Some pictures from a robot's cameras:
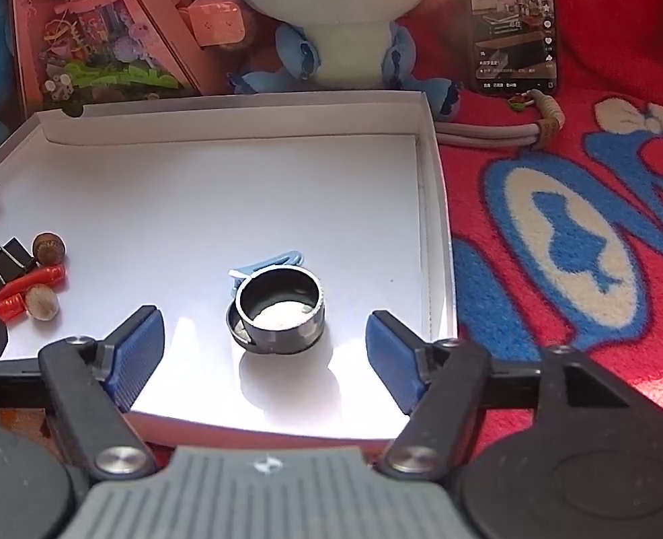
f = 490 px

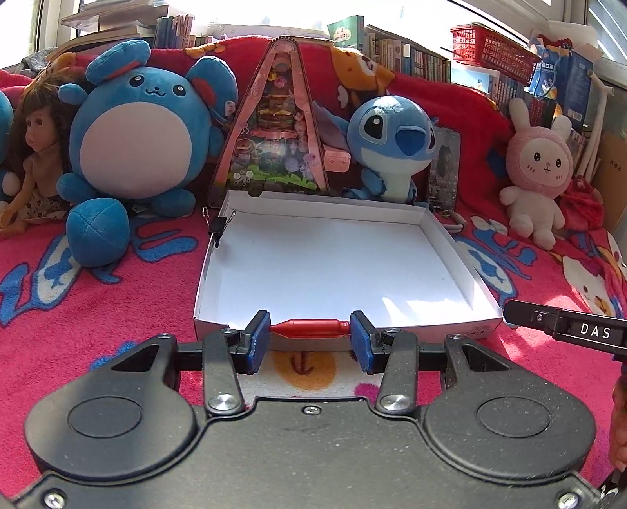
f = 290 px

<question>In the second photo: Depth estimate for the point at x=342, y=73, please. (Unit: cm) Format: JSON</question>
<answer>{"value_cm": 41.7}</answer>
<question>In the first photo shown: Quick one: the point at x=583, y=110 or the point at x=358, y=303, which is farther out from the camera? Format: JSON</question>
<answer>{"value": "point at x=583, y=110"}</answer>
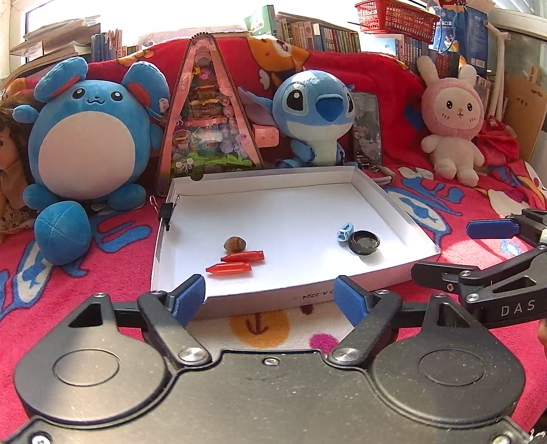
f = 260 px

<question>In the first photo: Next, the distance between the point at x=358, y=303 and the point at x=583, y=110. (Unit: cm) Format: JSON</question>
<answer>{"value_cm": 24.6}</answer>
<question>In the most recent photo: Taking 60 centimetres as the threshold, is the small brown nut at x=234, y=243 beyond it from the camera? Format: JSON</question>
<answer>{"value": false}</answer>
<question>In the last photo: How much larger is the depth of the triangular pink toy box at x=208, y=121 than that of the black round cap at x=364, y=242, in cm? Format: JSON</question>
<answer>{"value_cm": 6.1}</answer>
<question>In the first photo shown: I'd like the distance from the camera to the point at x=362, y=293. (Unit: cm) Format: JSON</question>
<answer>{"value_cm": 23.7}</answer>
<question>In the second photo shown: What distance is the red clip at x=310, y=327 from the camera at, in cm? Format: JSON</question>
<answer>{"value_cm": 15.0}</answer>
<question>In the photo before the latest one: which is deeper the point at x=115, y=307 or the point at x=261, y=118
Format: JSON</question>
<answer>{"value": "point at x=261, y=118"}</answer>
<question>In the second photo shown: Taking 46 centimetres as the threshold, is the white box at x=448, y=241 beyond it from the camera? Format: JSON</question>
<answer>{"value": false}</answer>
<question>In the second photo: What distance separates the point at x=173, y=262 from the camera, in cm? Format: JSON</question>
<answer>{"value_cm": 29.3}</answer>
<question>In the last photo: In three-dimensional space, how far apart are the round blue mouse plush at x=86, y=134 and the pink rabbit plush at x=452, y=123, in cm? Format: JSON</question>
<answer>{"value_cm": 68.1}</answer>
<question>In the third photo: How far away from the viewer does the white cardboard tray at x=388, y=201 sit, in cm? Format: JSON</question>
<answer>{"value_cm": 34.6}</answer>
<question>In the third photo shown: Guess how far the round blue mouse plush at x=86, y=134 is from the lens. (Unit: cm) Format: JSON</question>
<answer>{"value_cm": 26.0}</answer>
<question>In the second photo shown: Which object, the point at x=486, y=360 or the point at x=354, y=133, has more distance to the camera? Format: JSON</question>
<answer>{"value": "point at x=354, y=133"}</answer>
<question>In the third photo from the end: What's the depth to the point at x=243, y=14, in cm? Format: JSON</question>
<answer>{"value_cm": 31.7}</answer>
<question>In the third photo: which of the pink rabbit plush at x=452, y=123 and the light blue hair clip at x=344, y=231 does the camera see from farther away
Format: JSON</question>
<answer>{"value": "pink rabbit plush"}</answer>
